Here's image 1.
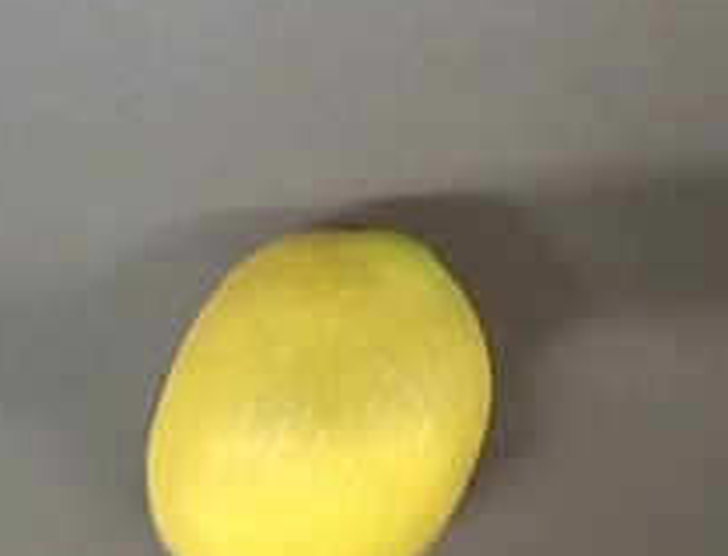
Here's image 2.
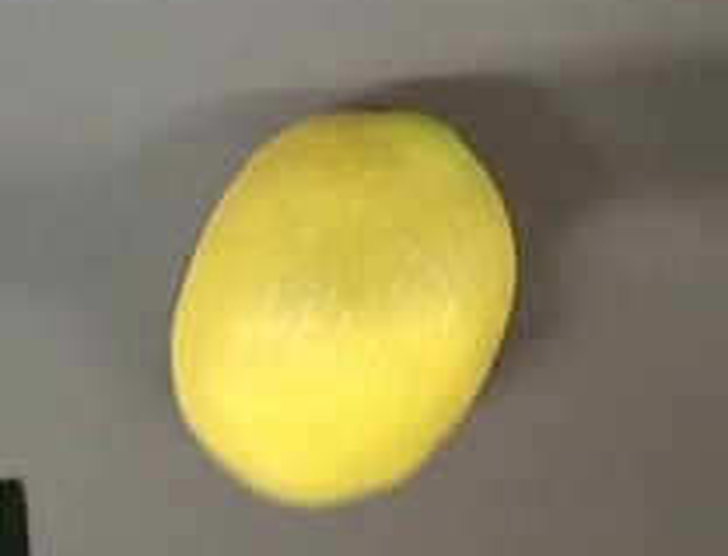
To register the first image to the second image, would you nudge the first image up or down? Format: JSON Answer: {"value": "up"}
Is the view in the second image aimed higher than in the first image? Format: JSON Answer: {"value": "no"}
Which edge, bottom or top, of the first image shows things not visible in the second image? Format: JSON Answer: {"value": "top"}
